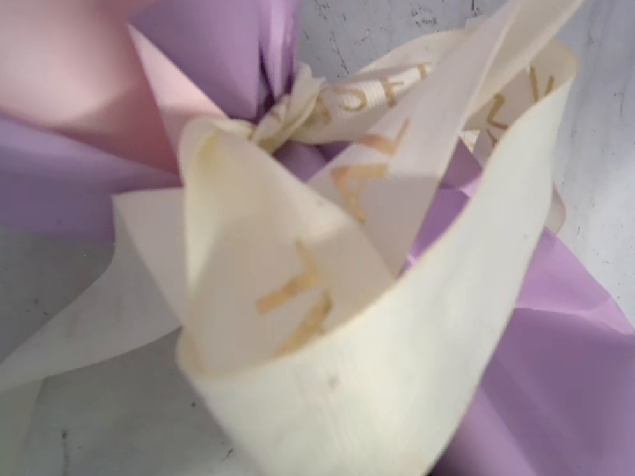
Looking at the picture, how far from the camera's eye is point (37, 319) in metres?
0.13

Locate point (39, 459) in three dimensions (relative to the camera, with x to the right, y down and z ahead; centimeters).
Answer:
(-7.2, 5.6, 12.7)

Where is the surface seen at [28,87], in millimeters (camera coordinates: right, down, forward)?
(-48, -24, 85)

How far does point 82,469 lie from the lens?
12.9 cm

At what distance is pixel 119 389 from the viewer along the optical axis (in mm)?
136

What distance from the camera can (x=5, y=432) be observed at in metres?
0.12

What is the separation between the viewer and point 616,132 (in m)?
0.25

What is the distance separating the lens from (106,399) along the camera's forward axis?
0.439 feet

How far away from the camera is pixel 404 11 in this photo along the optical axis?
19.6cm

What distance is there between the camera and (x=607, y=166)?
0.24 m
